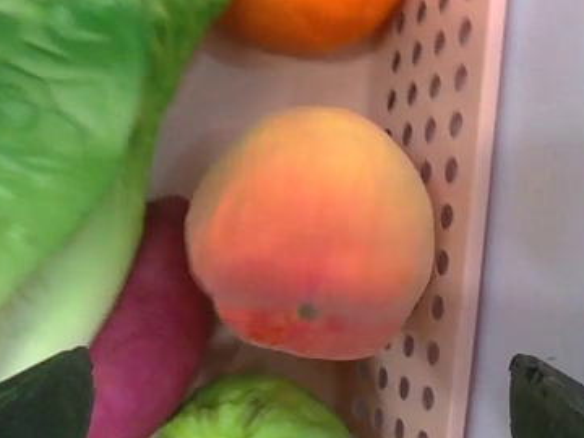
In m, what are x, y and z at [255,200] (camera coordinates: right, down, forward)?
(-0.009, -0.005, 0.185)

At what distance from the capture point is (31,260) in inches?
6.15

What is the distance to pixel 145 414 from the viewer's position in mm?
218

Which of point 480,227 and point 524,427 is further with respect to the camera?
point 480,227

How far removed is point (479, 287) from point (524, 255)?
24mm

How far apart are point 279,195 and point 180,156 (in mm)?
96

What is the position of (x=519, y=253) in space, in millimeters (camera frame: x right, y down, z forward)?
(66, 10, 201)

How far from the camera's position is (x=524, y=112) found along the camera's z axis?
206 mm

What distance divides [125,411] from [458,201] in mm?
122

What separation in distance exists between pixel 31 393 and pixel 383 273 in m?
0.103

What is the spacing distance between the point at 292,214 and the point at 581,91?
0.082 m

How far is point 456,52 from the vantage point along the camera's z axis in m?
0.232

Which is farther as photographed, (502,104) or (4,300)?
(502,104)

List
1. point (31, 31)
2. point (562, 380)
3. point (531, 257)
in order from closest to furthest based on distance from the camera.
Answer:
point (562, 380)
point (31, 31)
point (531, 257)

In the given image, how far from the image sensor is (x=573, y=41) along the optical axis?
18.9 cm

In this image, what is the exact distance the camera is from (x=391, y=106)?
0.898 ft

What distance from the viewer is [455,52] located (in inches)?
9.17

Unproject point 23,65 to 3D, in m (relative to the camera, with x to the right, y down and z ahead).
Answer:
(-0.055, -0.031, 0.149)

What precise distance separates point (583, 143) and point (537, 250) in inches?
1.25

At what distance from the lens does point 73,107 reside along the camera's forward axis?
5.90 inches

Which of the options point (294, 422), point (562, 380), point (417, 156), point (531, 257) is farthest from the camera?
point (417, 156)

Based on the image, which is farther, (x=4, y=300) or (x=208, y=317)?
(x=208, y=317)

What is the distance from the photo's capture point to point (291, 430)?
0.705 feet
